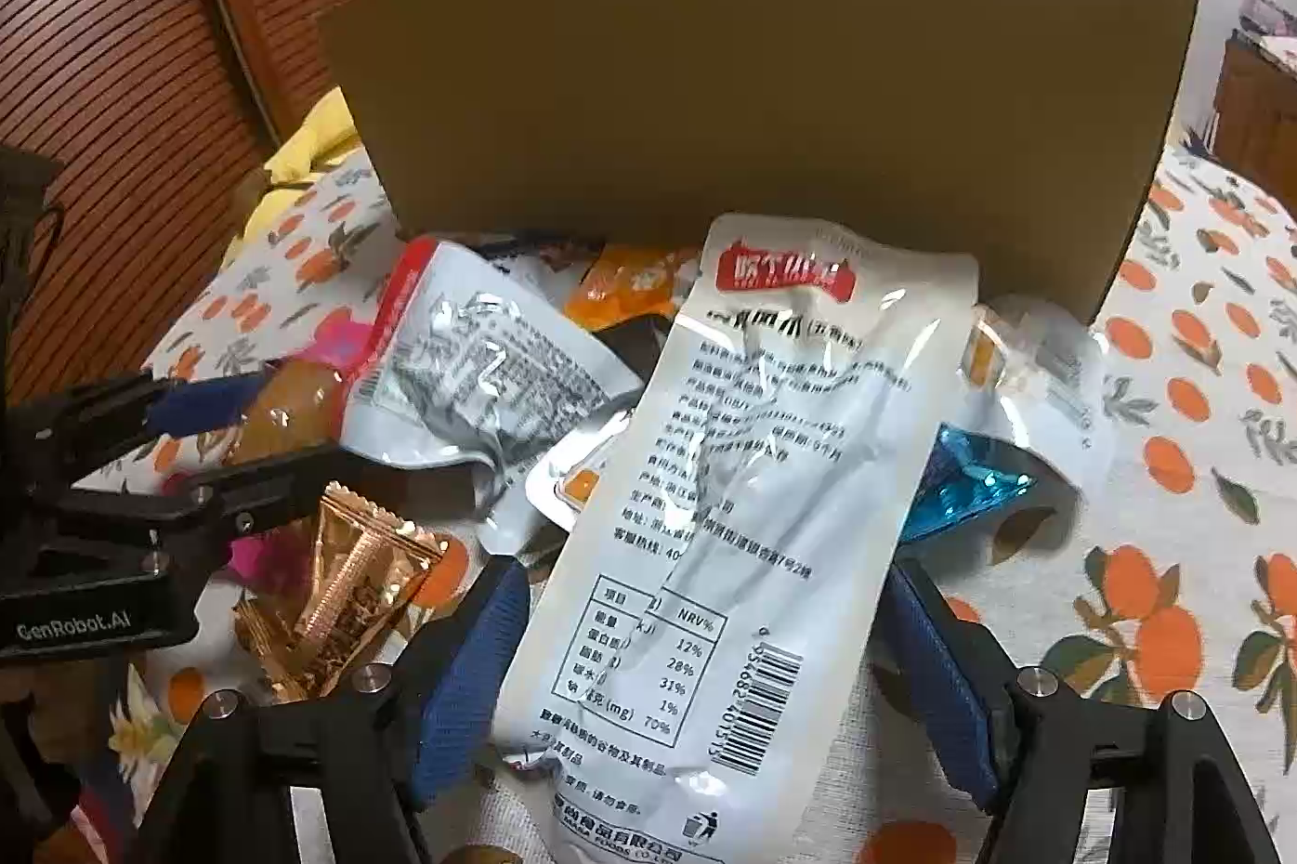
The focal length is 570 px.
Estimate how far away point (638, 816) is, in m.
0.09
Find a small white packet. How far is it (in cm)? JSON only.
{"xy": [684, 667], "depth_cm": 10.1}
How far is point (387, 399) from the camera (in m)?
0.14
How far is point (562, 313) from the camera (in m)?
0.17
